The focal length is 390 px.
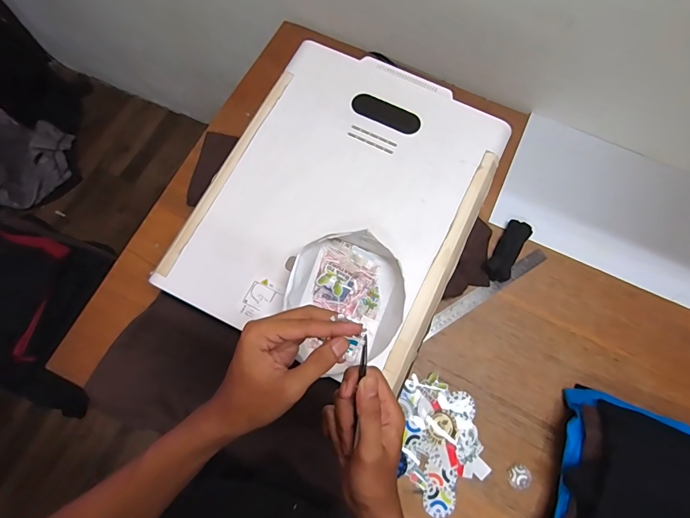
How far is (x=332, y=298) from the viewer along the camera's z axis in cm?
56.8

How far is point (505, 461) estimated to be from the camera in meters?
0.672

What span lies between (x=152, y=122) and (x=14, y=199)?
64.8cm

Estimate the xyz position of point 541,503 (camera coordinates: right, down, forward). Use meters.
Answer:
(0.328, 0.410, 0.658)

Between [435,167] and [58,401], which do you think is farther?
[58,401]

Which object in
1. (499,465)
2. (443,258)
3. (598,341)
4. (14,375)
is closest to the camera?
(443,258)

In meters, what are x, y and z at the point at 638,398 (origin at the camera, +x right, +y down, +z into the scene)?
(0.532, 0.252, 0.712)

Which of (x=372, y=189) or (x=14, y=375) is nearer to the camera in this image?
(x=372, y=189)

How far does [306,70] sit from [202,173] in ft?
1.015

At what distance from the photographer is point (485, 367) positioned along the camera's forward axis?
71.3 cm

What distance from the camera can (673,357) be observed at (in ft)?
2.383

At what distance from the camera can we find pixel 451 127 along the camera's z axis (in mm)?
655

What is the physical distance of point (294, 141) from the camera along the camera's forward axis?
0.651 meters

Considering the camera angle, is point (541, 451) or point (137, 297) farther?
point (137, 297)

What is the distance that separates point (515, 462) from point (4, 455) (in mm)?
1610

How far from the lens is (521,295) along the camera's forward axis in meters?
0.748

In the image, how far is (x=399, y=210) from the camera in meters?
0.620

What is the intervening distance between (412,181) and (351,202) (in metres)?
0.105

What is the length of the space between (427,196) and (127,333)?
565 mm

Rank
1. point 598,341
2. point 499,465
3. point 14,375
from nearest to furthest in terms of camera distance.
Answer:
point 499,465, point 598,341, point 14,375

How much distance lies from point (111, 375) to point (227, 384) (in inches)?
18.62

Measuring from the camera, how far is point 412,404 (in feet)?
2.274

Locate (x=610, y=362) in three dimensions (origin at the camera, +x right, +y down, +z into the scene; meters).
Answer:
(0.490, 0.191, 0.727)
